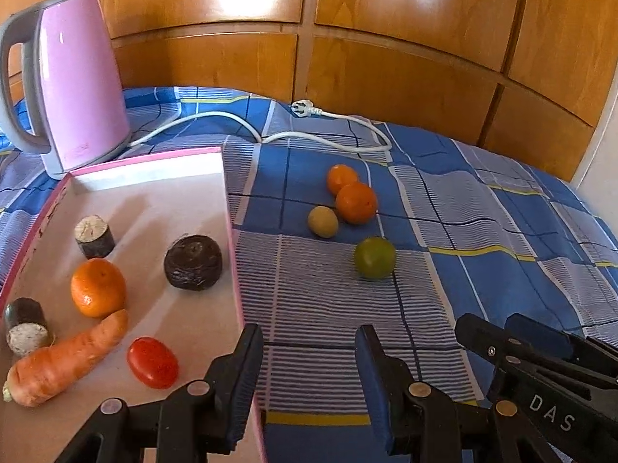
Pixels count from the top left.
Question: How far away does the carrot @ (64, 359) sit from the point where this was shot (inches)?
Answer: 4.7 in

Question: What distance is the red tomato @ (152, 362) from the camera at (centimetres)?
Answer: 13.4 cm

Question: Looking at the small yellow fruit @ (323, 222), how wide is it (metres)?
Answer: 0.027 m

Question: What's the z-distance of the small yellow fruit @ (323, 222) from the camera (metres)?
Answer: 0.250 m

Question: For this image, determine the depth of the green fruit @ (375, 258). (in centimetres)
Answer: 21.5 cm

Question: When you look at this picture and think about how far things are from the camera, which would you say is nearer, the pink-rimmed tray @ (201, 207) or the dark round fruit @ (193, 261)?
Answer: the dark round fruit

